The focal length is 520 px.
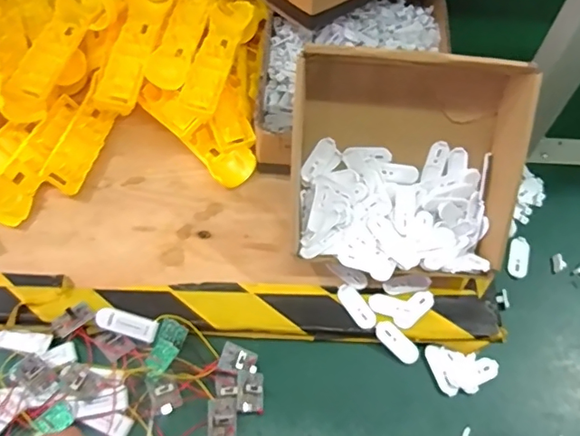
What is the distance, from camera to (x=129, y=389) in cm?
48.2

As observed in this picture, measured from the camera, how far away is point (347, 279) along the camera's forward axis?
1.763 feet

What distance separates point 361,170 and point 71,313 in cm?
31.8

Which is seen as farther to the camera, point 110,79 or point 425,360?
point 110,79

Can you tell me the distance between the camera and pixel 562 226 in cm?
60.0

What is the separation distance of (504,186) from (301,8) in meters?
0.293

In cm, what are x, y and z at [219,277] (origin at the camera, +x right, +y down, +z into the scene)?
(-7.2, 6.1, 53.2)

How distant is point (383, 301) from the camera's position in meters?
0.523

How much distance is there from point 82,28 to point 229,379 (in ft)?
1.467

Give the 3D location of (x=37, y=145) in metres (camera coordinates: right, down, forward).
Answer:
(-0.277, -0.080, 0.569)

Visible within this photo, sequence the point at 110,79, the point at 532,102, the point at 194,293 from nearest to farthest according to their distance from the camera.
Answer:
the point at 532,102
the point at 194,293
the point at 110,79

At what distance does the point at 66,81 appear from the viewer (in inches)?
24.09

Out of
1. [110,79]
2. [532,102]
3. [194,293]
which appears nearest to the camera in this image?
[532,102]

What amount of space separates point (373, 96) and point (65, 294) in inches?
14.53

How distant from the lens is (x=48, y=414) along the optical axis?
1.508 ft

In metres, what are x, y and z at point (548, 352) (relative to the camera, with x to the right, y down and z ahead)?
(0.265, 0.137, 0.528)

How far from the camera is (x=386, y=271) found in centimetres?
50.6

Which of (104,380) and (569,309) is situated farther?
(569,309)

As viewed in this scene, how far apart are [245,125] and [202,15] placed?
159 millimetres

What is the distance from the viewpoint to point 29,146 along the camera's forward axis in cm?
56.4

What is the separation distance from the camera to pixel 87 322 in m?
0.508

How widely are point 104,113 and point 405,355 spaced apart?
0.438m
